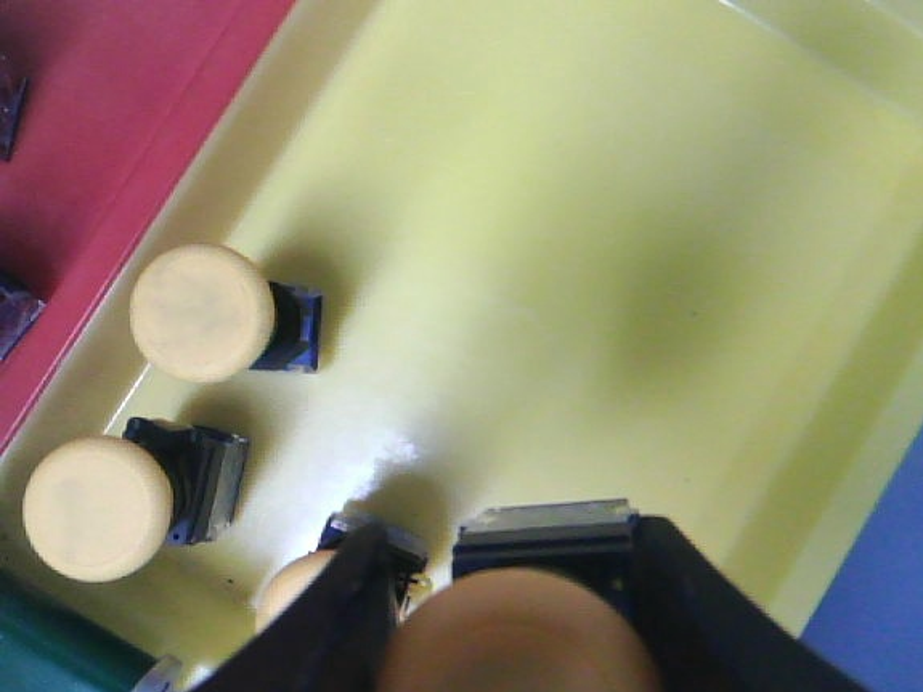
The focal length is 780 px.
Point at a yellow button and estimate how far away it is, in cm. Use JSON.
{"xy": [98, 504], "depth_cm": 20.8}
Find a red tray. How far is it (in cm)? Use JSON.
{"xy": [137, 79], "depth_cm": 29.4}
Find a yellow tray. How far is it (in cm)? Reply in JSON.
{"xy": [671, 256], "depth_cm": 29.2}
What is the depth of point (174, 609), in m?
0.265
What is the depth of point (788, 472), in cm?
28.1
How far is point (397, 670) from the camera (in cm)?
9.3
